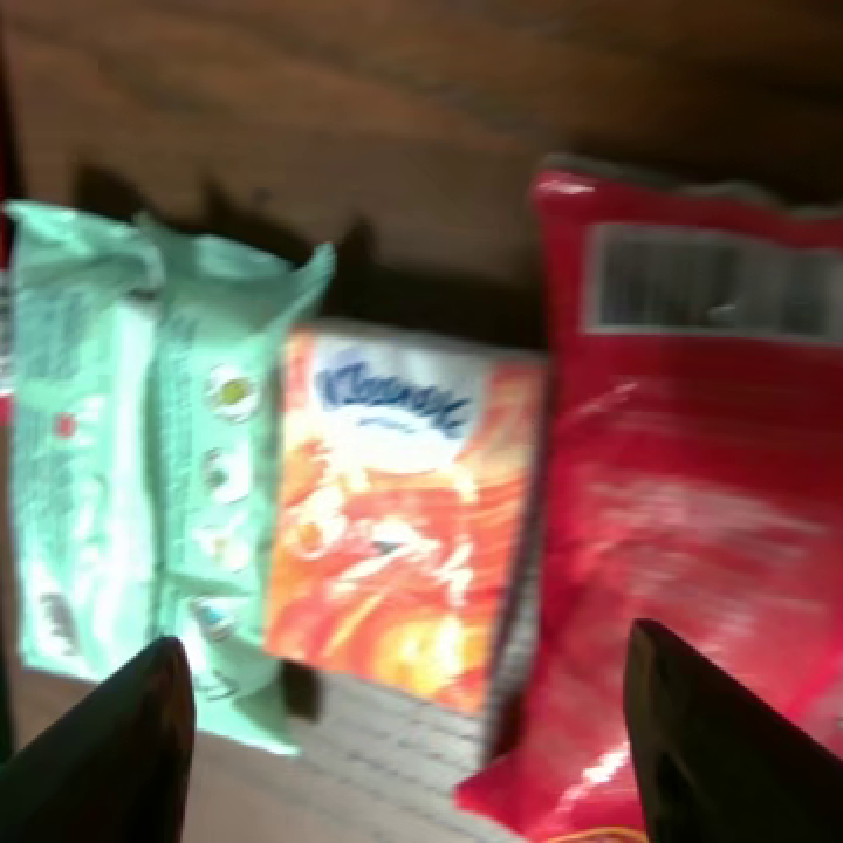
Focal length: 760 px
I'm trying to figure out the layout here. Is the pale green wipes pack near x=240, y=293 on the left or the right of the orange Kleenex pack near x=410, y=406 in the photo?
left

Is the orange Kleenex pack near x=410, y=406 too wide to fit between gripper fingers opened all the way to 100 millimeters?
no

